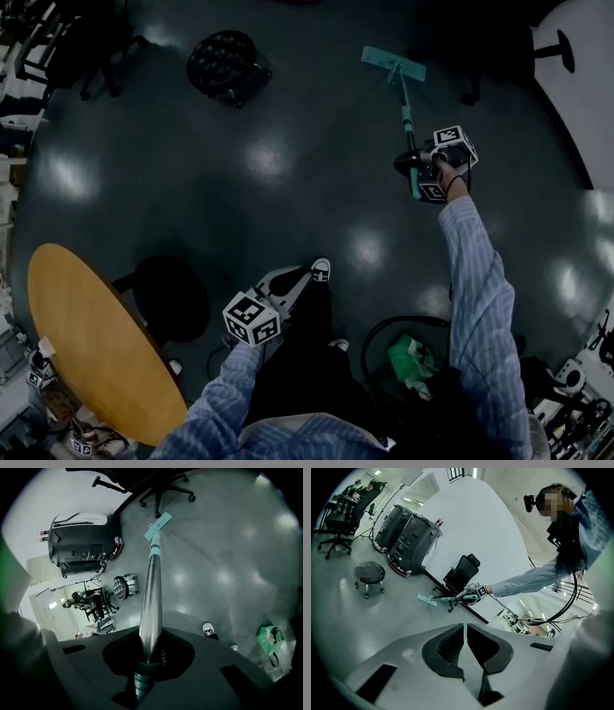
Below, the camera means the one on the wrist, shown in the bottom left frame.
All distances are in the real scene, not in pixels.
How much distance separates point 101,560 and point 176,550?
1.27 metres

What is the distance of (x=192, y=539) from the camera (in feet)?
1.54

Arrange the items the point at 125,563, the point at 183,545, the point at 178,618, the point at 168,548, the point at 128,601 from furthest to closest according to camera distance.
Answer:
1. the point at 128,601
2. the point at 125,563
3. the point at 178,618
4. the point at 168,548
5. the point at 183,545

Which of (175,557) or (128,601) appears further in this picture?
(128,601)

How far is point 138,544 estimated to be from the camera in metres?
0.80

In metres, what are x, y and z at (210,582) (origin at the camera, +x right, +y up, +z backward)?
(0.490, 0.064, -0.482)

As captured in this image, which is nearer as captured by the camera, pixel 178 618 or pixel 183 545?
pixel 183 545

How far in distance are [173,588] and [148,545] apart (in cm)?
54.6

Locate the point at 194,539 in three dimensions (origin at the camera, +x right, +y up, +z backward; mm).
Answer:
(357, 420, -461)

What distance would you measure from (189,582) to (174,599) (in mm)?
227

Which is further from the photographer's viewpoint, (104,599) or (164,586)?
(104,599)

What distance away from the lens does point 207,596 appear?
0.52 meters

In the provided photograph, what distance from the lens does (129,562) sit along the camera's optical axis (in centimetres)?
96.9

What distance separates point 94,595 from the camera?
1.36 meters

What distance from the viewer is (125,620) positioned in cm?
156.6

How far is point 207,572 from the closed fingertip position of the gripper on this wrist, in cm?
62.7

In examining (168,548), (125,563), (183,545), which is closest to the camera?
(183,545)

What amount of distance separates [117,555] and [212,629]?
1637 millimetres

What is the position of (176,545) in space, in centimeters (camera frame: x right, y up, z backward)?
(23.0, 40.5, -56.4)

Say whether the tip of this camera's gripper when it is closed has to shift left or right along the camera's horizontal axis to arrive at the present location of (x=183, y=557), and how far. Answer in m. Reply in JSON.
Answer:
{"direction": "right", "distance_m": 0.295}

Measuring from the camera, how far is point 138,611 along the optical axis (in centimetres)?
112.5

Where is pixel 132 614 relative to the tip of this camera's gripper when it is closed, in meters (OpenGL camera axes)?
(-0.333, -0.414, -1.167)

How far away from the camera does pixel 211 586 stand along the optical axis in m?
0.49

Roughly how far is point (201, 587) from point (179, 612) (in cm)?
33.8

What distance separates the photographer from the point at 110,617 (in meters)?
2.30

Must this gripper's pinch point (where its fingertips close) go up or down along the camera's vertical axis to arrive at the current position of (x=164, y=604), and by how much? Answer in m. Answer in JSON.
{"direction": "down", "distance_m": 0.108}

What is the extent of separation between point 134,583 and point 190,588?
0.74 meters
